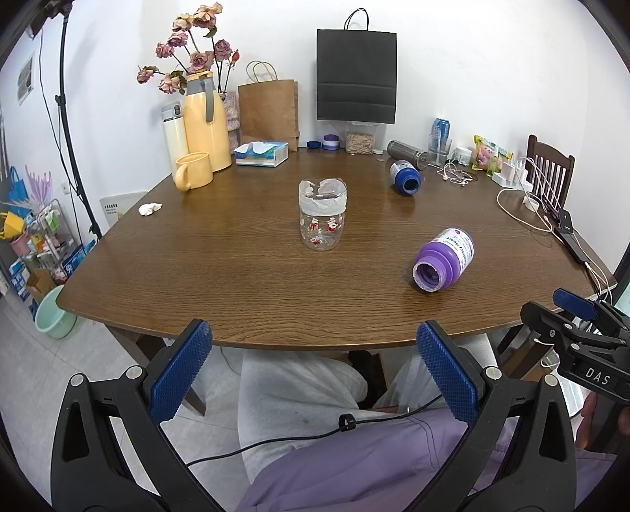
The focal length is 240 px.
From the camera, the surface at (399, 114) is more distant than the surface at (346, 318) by 48.3 centimetres.
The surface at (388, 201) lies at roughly 49.7 centimetres from the camera.
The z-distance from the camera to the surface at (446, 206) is 49.2 centimetres.
